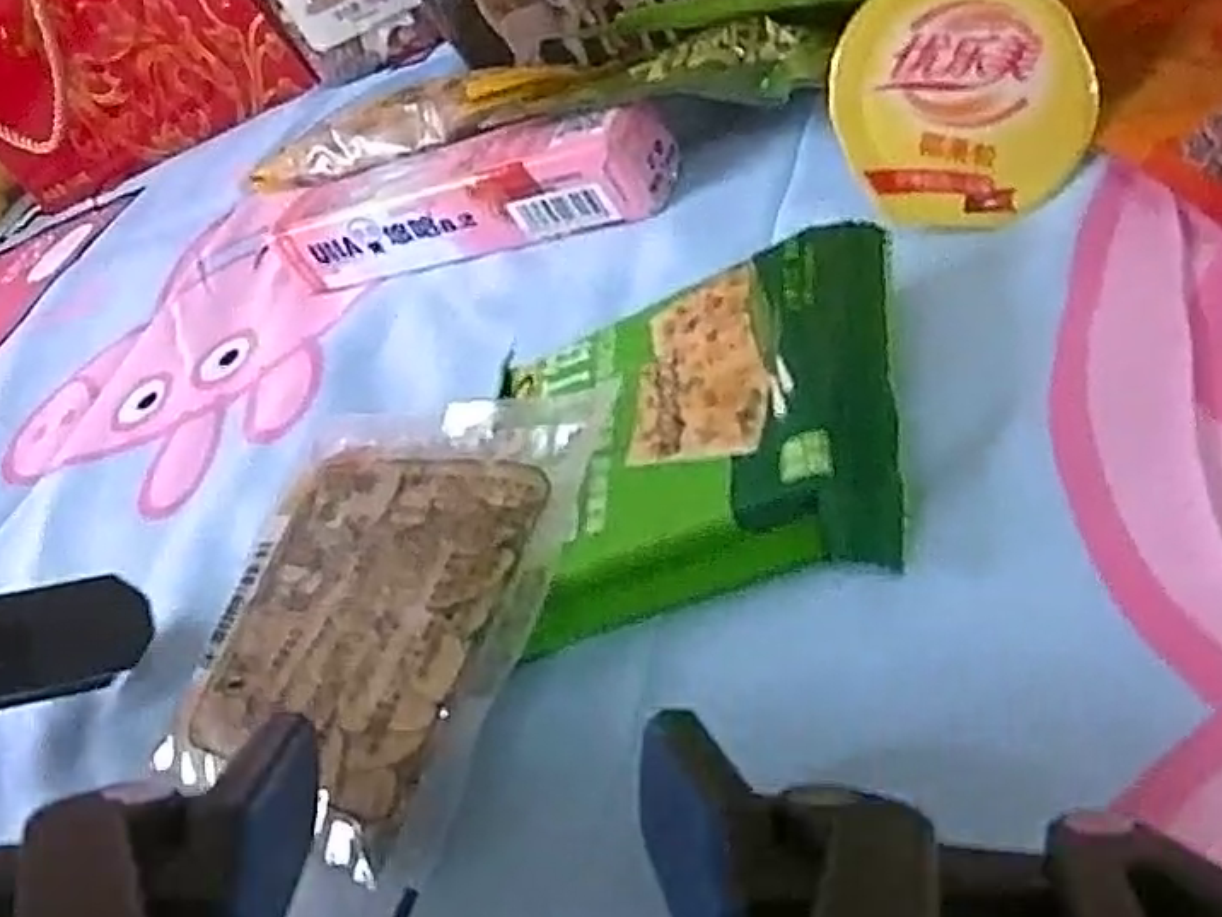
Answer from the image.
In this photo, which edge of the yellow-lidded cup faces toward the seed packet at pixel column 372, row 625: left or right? left
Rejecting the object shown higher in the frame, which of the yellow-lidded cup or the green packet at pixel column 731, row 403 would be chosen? the green packet
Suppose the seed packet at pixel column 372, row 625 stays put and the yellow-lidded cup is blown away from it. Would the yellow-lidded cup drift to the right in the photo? yes
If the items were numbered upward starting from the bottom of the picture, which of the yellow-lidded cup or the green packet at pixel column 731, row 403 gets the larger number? the yellow-lidded cup
